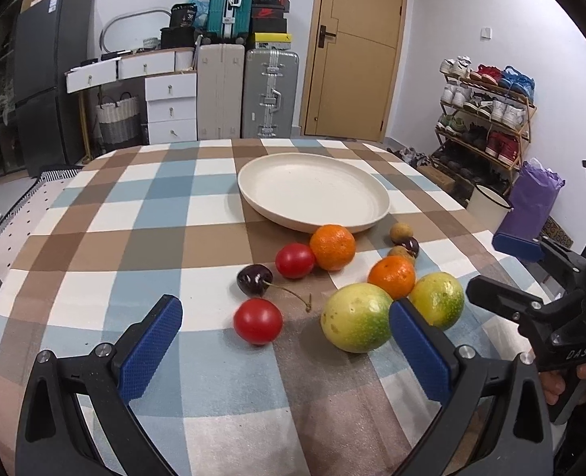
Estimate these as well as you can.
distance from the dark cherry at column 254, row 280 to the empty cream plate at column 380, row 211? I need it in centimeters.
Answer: 20.3 cm
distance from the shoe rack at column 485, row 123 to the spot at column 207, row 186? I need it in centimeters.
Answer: 187.3 cm
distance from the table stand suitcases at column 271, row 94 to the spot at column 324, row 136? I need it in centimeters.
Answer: 98.4 cm
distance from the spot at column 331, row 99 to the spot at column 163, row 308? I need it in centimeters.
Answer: 249.9 cm
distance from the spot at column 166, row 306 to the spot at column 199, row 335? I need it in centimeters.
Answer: 10.1 cm
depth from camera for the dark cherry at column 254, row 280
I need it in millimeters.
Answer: 205 mm
